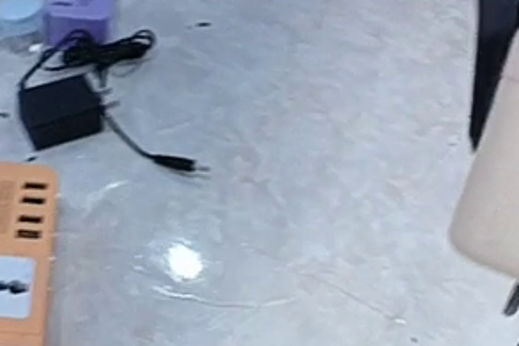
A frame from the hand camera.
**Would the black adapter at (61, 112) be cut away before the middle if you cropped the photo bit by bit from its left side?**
yes

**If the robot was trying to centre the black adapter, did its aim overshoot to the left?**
no

